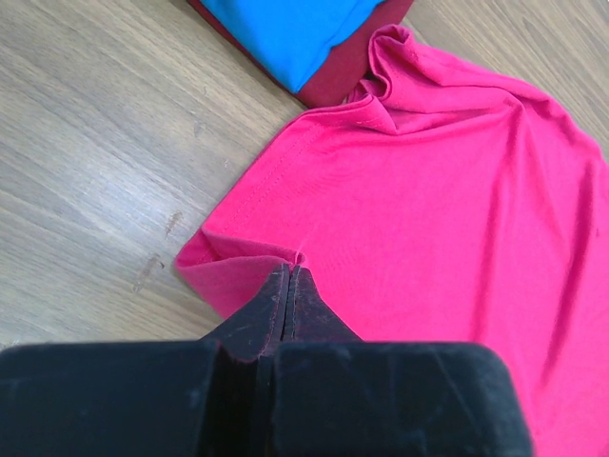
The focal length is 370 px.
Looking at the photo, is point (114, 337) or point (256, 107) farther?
point (256, 107)

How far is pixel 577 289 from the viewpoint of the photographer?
1.184 ft

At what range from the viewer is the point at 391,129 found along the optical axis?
10.44 inches

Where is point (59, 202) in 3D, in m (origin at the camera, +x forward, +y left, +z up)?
(0.196, 0.132, 0.017)

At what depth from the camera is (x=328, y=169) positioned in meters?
0.26

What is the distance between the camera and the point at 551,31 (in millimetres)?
390

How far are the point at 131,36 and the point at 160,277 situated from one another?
14.3 cm

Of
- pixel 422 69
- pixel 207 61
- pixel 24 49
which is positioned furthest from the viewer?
pixel 422 69

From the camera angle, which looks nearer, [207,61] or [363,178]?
[207,61]

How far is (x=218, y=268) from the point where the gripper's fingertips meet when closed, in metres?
0.07

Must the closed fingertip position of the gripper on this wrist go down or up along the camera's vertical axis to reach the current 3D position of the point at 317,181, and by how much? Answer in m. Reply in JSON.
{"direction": "up", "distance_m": 0.052}

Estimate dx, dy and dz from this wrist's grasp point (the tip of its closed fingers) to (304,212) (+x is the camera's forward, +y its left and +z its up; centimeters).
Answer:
(10.2, -0.4, 3.0)

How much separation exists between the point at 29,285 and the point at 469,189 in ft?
1.03

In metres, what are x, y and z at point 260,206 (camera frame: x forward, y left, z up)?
(0.238, 0.030, 0.018)

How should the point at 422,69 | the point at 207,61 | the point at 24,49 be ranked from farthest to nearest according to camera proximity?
the point at 422,69, the point at 207,61, the point at 24,49

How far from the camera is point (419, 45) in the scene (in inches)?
10.77

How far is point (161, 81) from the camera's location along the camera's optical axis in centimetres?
22.2

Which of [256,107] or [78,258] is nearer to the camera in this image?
[78,258]

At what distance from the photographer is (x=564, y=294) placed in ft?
1.18

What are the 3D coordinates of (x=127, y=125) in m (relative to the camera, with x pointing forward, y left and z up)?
(0.213, 0.103, 0.063)

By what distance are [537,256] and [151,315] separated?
33.3cm

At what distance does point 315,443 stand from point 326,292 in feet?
0.74

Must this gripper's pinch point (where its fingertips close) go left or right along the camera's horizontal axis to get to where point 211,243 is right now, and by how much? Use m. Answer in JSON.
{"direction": "left", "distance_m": 0.050}

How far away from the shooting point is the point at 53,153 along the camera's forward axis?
197 mm

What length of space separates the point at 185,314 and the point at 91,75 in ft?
0.48

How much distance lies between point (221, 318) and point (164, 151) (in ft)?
0.35

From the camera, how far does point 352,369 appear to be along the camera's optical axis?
32mm
